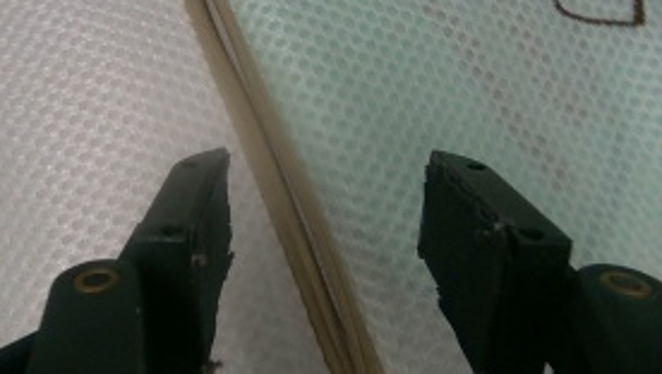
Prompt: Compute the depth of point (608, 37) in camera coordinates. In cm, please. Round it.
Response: 16

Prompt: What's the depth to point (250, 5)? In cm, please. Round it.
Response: 15

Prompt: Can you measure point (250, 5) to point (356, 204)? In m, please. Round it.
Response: 0.06

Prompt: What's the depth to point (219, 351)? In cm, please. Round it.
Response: 13

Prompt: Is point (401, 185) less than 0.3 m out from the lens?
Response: Yes.

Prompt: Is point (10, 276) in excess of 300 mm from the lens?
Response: No.

